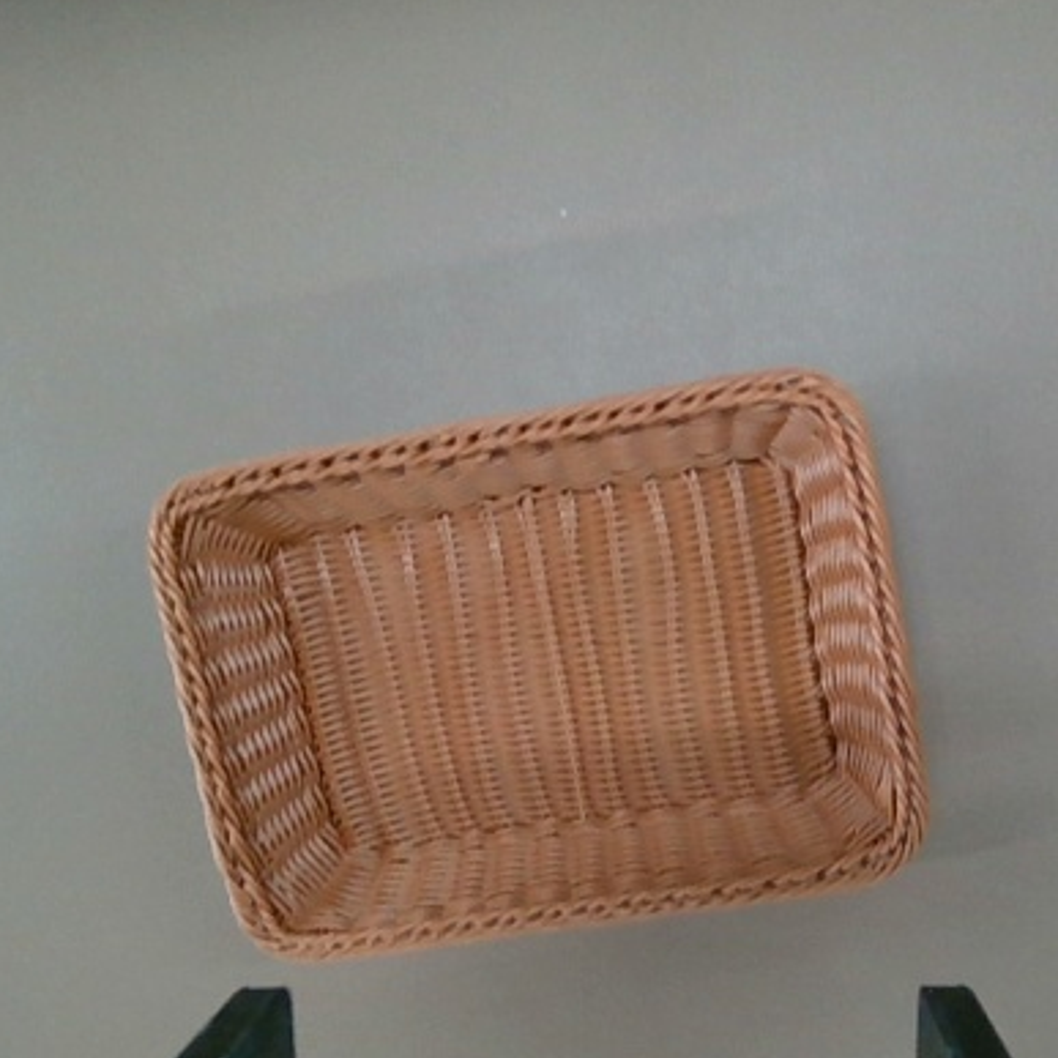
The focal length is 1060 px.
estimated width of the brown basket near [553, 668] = 24.7cm.
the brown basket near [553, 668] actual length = 34.7cm.
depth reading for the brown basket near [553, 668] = 56.0cm.
